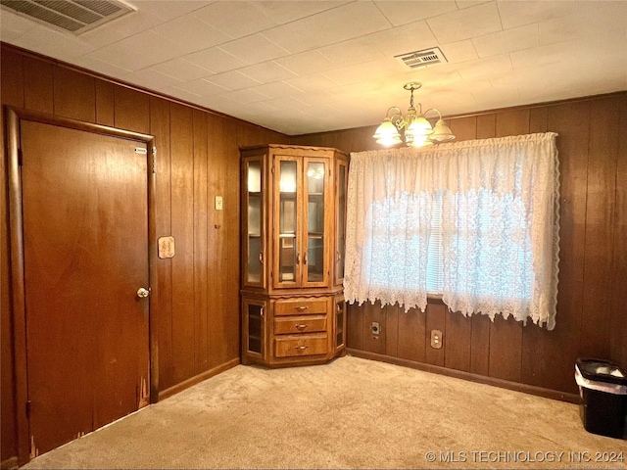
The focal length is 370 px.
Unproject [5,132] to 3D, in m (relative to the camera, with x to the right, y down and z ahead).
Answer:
(-1.71, -0.57, 2.07)

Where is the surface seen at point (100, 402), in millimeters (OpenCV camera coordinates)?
(-1464, 1155, 2564)

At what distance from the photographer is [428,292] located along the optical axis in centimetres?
353

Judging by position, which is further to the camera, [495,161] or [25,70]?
[495,161]

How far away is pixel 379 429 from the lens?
2568 mm

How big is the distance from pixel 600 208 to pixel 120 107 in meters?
3.63

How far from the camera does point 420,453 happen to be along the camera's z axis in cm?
230

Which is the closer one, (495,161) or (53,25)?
(53,25)

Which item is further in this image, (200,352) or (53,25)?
(200,352)

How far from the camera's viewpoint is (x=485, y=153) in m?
3.19

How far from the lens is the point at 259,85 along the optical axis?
107 inches

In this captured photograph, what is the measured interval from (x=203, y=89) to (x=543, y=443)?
338cm

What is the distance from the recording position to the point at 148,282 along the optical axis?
2.84m

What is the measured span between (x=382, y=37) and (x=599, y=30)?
3.53 feet

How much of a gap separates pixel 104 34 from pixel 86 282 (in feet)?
4.94

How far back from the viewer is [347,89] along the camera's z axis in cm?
277

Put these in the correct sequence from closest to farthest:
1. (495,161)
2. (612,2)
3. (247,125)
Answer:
(612,2), (495,161), (247,125)

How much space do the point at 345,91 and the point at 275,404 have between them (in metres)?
2.46

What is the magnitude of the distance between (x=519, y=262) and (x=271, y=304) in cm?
218

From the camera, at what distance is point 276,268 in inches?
140

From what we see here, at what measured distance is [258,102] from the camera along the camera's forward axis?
10.2 feet

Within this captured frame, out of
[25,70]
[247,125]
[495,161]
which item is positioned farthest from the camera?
[247,125]

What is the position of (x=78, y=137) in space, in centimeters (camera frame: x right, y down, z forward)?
(-152, -63, 242)
